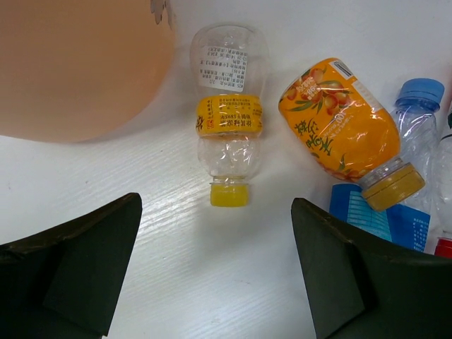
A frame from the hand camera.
Input: sideways offset the yellow-label bottle at 228,53 vs gripper
Output: Right 7mm.
Input: sideways offset the cap at 405,181 vs gripper
Options: left 130mm | right 130mm
Output: right 130mm
Input: After a 66mm push forward along its pointing axis, is the end effector still shy of the cap at 405,181?
Options: Yes | No
Output: No
Input: What depth does the camera see the yellow-label bottle at 228,53 at?
Options: 57mm | 404mm | 210mm | 110mm
Output: 210mm
